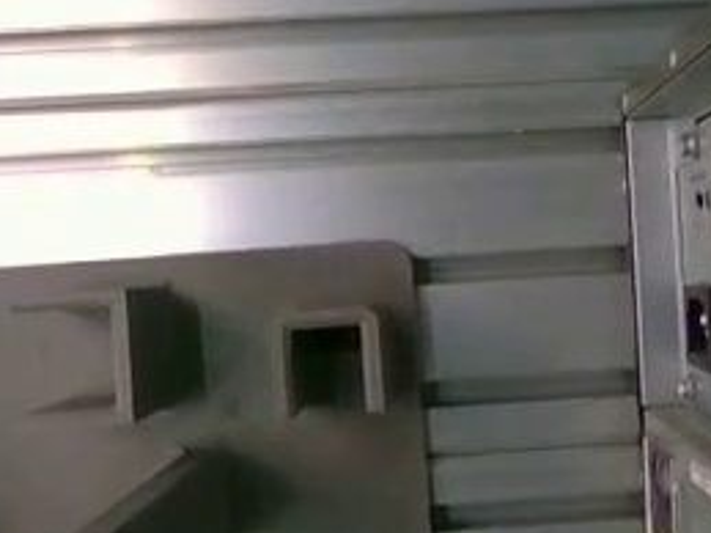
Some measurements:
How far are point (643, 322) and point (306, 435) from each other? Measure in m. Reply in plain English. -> About 0.111 m, straight-line.
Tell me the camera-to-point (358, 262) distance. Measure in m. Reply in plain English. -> Somewhere near 0.347 m.
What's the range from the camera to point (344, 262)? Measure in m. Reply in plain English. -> Estimated at 0.347 m.
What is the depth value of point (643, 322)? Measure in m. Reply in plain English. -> 0.335 m.
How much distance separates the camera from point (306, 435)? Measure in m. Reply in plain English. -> 0.347 m from the camera.
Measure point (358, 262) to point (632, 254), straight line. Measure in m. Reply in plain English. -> It's about 0.087 m.
